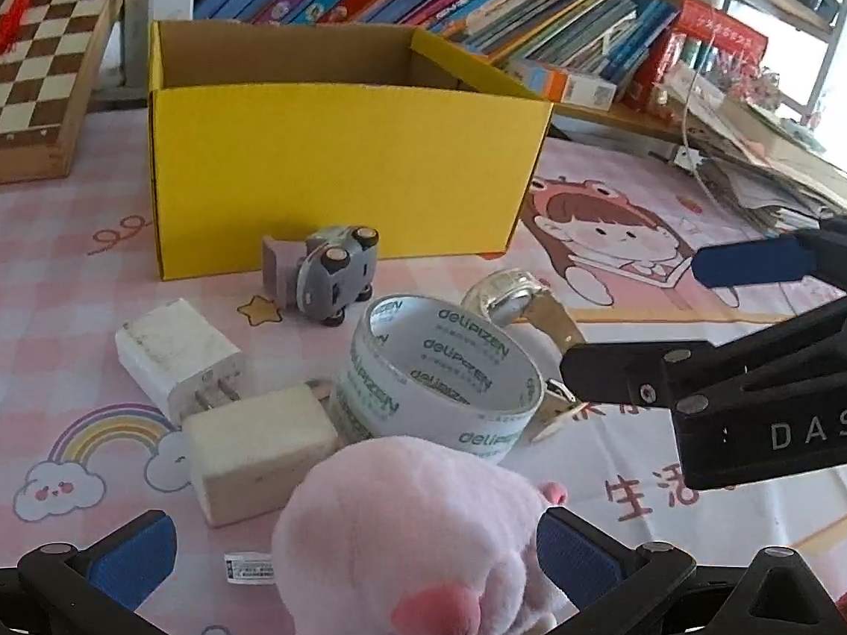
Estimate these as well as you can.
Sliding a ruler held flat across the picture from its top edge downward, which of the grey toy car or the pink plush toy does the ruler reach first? the grey toy car
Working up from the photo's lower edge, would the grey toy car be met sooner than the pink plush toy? no
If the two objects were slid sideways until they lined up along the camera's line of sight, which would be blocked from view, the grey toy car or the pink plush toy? the grey toy car
